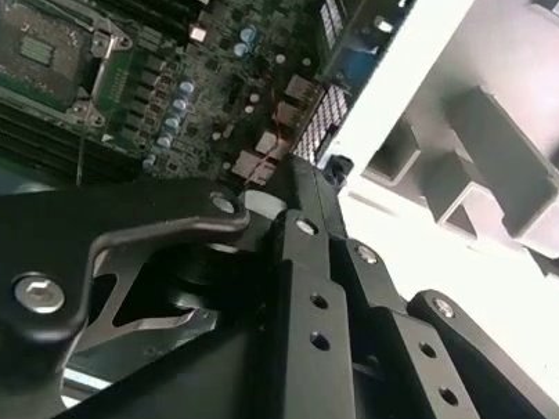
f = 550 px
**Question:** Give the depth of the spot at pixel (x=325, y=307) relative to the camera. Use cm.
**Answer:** The depth of the spot at pixel (x=325, y=307) is 9.2 centimetres.

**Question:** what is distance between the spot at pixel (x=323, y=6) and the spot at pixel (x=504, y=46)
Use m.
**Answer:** The Euclidean distance from the spot at pixel (x=323, y=6) to the spot at pixel (x=504, y=46) measures 0.119 metres.

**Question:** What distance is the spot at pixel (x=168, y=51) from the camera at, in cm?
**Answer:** The z-distance from the camera to the spot at pixel (x=168, y=51) is 33.3 centimetres.

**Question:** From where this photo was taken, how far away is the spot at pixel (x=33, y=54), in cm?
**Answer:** The z-distance from the camera to the spot at pixel (x=33, y=54) is 33.3 centimetres.

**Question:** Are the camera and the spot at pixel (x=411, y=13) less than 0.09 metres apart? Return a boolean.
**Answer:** False

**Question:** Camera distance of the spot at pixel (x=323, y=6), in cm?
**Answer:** The spot at pixel (x=323, y=6) appears at a camera distance of 30.9 centimetres.

